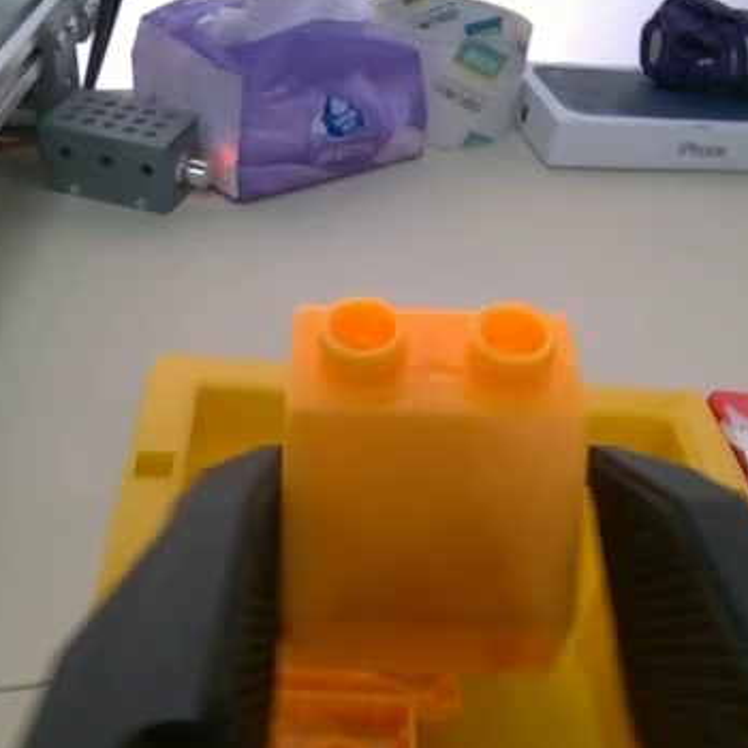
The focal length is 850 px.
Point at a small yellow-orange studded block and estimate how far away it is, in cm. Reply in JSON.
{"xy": [434, 422], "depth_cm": 9.1}
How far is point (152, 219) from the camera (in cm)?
38.1
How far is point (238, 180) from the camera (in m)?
0.389
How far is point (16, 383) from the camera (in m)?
0.281
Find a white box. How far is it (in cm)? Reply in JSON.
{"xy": [586, 116], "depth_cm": 45.7}
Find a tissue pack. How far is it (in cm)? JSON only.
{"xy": [302, 90], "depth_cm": 39.3}
